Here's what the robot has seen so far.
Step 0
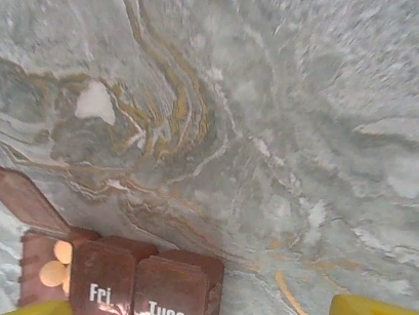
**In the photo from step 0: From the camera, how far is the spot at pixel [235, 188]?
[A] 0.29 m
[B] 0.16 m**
B

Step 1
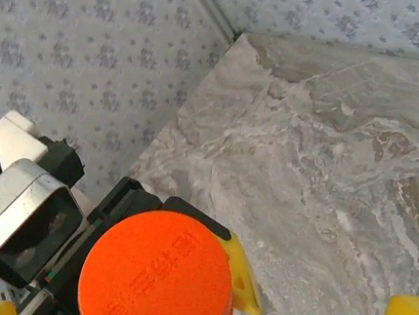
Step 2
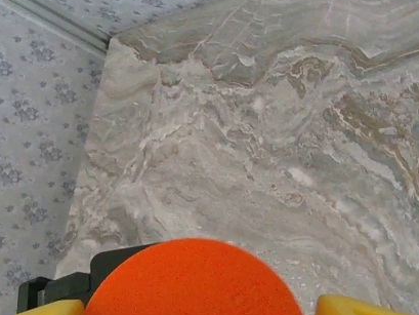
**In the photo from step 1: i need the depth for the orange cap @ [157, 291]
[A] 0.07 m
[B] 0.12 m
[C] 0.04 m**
B

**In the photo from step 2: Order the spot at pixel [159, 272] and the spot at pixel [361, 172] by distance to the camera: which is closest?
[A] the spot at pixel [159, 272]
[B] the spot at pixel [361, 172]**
A

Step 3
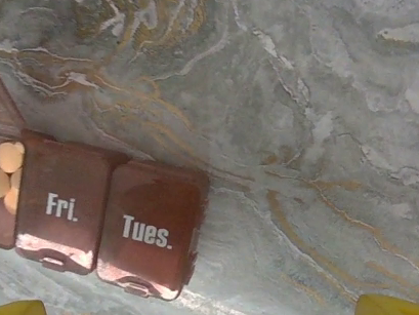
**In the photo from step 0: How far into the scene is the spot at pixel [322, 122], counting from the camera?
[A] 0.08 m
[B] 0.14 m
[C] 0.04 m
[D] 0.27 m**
B

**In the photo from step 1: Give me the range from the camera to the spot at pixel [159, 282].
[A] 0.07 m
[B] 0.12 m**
B

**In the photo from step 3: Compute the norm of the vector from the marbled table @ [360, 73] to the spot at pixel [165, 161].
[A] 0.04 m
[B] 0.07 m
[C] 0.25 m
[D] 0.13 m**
B

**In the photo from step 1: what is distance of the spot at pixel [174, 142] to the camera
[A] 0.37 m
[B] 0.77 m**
B

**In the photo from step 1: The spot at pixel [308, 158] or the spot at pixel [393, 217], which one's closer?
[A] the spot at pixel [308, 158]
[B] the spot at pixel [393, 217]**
B

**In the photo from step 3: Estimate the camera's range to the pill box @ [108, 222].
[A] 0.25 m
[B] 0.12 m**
B

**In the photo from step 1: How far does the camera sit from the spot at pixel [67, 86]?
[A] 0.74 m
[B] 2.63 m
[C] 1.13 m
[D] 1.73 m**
A

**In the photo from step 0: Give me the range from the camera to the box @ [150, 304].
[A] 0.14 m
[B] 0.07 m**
A

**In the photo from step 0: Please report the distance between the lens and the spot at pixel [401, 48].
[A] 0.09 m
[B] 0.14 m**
B

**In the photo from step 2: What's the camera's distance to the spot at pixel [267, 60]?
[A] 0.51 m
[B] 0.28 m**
A

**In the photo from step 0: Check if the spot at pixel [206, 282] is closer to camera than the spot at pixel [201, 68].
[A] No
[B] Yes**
B

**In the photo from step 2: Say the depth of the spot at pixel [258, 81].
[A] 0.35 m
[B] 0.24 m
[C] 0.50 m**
C

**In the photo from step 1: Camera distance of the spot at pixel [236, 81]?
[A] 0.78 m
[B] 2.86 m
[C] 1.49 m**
A

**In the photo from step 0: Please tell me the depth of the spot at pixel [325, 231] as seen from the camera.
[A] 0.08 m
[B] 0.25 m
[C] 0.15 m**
C

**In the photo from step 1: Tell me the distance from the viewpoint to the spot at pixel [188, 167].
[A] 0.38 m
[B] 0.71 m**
B

